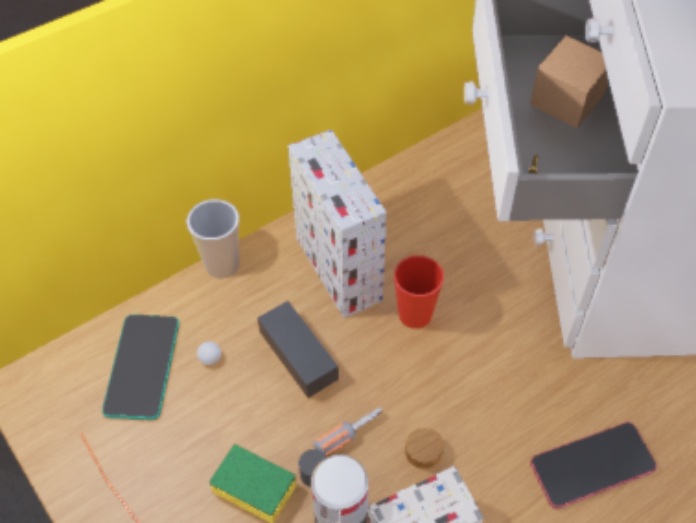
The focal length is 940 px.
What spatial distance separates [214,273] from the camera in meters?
1.389

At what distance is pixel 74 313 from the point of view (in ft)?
5.564

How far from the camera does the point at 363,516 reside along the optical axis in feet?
3.737

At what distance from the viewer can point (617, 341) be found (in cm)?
128.1

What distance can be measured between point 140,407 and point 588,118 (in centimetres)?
69.2

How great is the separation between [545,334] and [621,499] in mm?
258

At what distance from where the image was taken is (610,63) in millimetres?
1058

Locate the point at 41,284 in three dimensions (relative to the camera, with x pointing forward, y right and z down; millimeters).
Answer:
(1591, -499, 37)

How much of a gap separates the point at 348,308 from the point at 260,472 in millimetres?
271

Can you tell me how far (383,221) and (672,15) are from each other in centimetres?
43.6

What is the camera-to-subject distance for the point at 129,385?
1293 millimetres

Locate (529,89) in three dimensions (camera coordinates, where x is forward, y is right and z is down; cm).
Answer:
(119.2, 23.2, -22.1)

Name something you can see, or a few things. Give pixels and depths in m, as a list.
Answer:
- phone (591,464): 1.216 m
- box (569,81): 1.111 m
- sponge (253,483): 1.186 m

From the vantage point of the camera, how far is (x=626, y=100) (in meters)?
0.997

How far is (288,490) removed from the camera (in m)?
1.188
